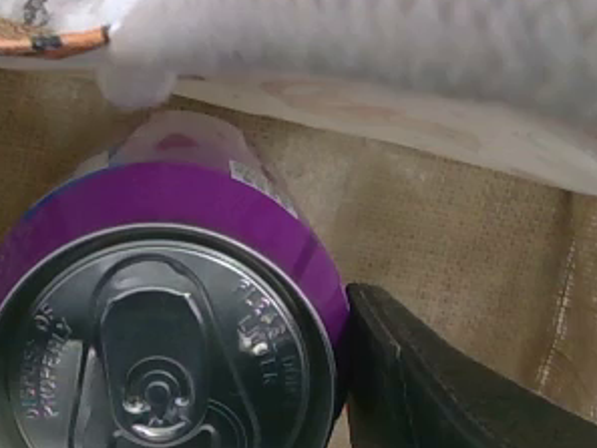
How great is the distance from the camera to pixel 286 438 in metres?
0.125

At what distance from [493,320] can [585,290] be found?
4.5 centimetres

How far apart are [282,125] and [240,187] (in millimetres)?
138

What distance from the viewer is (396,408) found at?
104 millimetres

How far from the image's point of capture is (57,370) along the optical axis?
0.119 meters

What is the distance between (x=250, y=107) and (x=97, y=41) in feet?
0.471

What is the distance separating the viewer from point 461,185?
0.283 m

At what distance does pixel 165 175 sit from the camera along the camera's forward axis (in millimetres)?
127

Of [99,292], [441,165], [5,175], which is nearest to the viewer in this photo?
[99,292]

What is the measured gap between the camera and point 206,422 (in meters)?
0.122

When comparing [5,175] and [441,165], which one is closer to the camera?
[5,175]

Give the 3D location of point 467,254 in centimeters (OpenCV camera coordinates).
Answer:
(5.9, 1.0, 28.7)

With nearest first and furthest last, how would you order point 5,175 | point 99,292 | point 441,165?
point 99,292, point 5,175, point 441,165

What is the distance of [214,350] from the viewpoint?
12.2 centimetres

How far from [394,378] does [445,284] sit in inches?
7.32

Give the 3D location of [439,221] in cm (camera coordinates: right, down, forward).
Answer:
(4.8, -0.1, 28.3)

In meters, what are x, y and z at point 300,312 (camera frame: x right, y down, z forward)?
(0.000, 0.014, 0.125)

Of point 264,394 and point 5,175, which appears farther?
point 5,175

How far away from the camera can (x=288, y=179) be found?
0.269 m

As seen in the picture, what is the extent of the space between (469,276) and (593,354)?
60 millimetres

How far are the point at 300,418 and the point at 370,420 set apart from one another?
11 millimetres

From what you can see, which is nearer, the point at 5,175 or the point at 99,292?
the point at 99,292

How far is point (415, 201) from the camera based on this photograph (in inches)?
11.03
